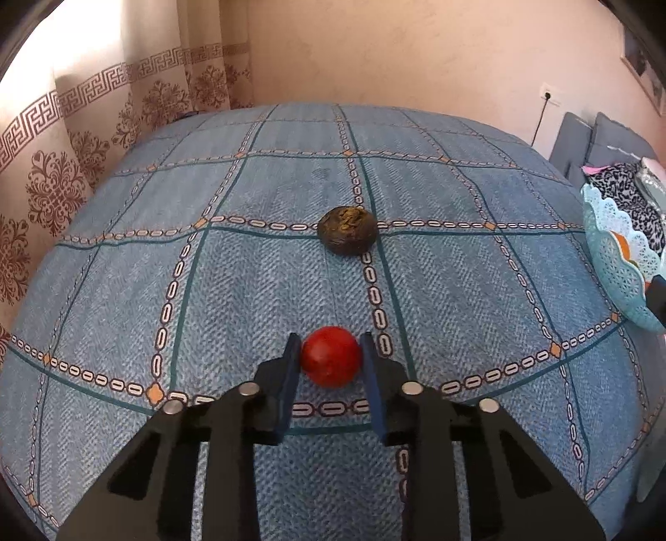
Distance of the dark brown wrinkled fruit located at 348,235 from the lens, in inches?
About 6.4in

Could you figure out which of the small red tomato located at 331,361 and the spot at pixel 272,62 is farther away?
The spot at pixel 272,62

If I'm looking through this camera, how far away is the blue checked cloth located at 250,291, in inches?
About 5.9in

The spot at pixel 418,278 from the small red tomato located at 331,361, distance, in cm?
About 8.8cm

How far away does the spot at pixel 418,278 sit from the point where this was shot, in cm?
About 16.3cm

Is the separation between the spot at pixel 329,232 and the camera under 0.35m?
Yes

